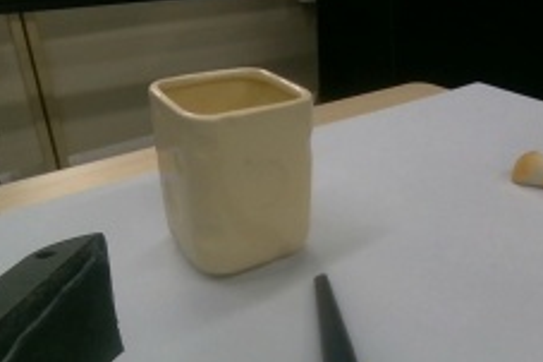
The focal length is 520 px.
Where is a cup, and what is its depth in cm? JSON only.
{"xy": [230, 116], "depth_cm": 27.5}
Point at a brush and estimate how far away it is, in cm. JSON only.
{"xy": [534, 173], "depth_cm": 43.9}
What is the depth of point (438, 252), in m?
0.360
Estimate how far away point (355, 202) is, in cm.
41.8
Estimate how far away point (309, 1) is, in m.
1.826
